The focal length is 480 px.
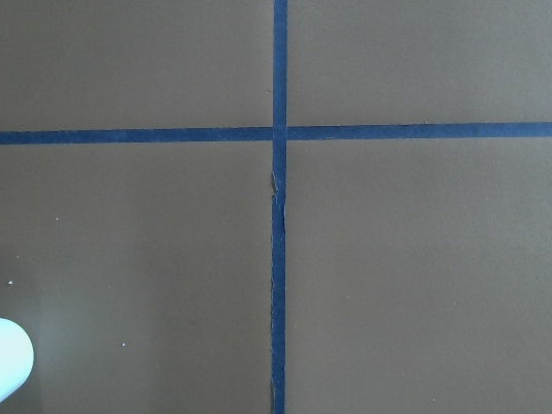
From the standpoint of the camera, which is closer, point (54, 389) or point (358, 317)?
point (358, 317)

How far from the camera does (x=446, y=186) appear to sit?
1.094 feet

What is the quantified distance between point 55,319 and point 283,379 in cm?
17.8

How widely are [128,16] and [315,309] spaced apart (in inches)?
10.19

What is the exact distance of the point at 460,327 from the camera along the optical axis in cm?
33.2

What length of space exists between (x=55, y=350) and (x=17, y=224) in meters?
0.100

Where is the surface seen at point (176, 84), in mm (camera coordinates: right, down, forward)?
(-74, -91, 357)

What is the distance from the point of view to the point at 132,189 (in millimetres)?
360

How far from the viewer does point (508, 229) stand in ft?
1.077

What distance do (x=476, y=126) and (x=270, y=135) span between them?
0.145 meters

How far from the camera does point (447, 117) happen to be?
1.095 ft

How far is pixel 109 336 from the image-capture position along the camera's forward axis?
1.185 ft

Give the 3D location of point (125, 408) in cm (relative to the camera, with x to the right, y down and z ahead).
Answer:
(-11.2, 15.0, 35.9)

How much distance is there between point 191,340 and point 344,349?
4.40 inches

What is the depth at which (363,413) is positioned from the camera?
339mm

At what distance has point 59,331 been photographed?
0.366 m

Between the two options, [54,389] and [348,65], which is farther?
[54,389]

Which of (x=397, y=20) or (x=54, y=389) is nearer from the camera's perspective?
(x=397, y=20)

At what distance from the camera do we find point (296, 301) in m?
0.345

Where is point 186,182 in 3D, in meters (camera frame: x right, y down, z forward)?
(-0.066, -0.018, 0.355)

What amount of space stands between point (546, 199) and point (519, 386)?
13.1 cm
